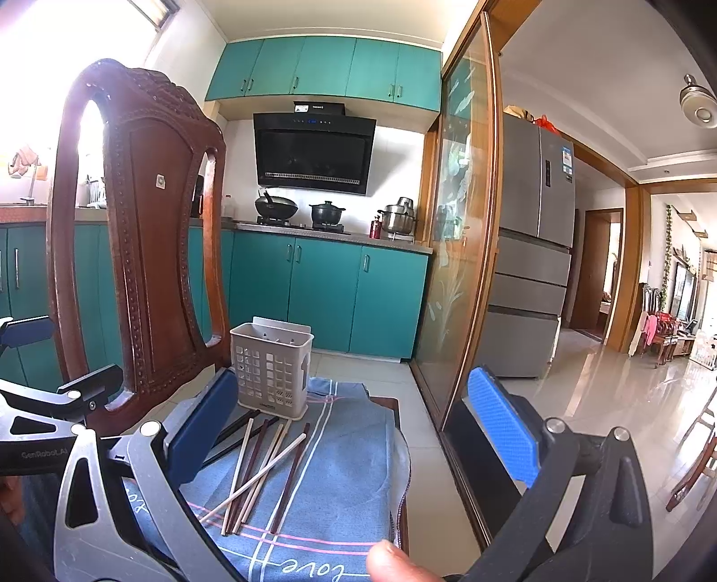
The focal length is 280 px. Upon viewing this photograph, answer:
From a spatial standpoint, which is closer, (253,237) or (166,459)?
(166,459)

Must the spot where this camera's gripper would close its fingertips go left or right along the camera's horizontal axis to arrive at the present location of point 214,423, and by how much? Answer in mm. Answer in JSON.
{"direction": "left", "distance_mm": 53}

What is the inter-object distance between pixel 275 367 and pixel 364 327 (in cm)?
132.8

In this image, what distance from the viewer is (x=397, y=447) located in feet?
1.328

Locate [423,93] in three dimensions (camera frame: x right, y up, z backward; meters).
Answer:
(0.491, 1.404, -1.559)

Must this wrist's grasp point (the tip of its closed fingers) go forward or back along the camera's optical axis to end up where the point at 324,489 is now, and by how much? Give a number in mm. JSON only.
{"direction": "forward", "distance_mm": 171}

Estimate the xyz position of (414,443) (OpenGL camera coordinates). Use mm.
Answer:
(251, -642, -1011)

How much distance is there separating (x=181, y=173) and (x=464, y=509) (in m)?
1.192

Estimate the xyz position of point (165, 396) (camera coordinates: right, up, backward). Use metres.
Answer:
(-0.303, -0.171, -0.342)

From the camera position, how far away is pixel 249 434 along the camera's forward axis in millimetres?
387

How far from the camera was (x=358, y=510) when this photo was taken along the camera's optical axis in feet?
0.874

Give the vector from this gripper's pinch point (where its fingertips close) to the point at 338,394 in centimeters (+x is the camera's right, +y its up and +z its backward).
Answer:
(-3.5, -18.0, -41.4)

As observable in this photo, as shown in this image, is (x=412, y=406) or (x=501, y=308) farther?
(x=501, y=308)

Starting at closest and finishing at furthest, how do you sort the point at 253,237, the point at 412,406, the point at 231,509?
the point at 231,509 → the point at 412,406 → the point at 253,237

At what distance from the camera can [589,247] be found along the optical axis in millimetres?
3183

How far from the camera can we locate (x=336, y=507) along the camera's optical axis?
0.885ft

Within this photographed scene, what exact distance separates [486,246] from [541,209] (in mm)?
962

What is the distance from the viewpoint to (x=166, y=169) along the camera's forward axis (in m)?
0.355

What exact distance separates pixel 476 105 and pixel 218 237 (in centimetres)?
130.0

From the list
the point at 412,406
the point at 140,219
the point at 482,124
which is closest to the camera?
the point at 140,219

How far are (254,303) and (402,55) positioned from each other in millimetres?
2128

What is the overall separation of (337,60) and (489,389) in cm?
224.6

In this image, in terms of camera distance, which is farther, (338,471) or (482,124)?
(482,124)

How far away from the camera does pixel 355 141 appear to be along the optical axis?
176.1cm

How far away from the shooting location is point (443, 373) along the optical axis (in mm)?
1194

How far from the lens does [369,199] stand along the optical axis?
2121 mm

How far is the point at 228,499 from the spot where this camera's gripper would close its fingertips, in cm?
30.0
